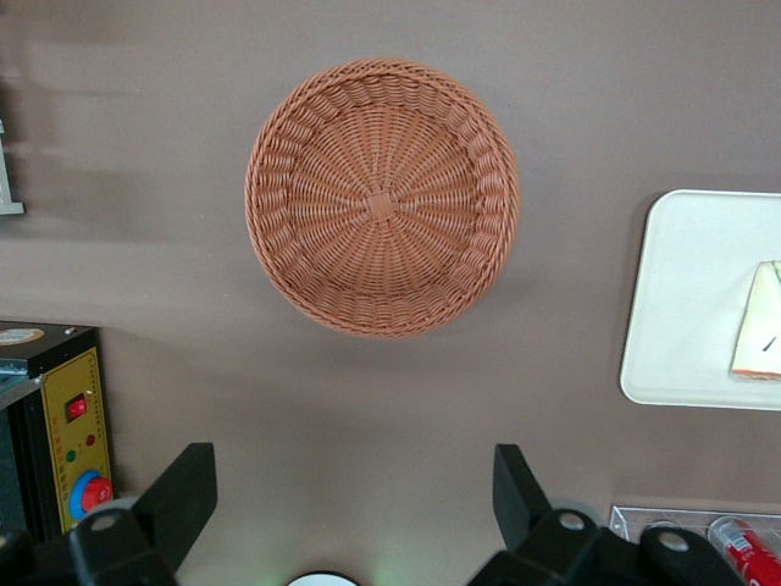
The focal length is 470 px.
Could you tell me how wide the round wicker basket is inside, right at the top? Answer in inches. roughly 10.8in
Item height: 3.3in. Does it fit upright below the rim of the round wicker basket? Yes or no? no
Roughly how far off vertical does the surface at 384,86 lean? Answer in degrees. roughly 31°
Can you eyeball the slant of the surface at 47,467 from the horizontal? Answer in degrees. roughly 74°
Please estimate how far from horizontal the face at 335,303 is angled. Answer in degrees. roughly 59°
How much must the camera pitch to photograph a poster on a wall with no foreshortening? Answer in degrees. roughly 76°
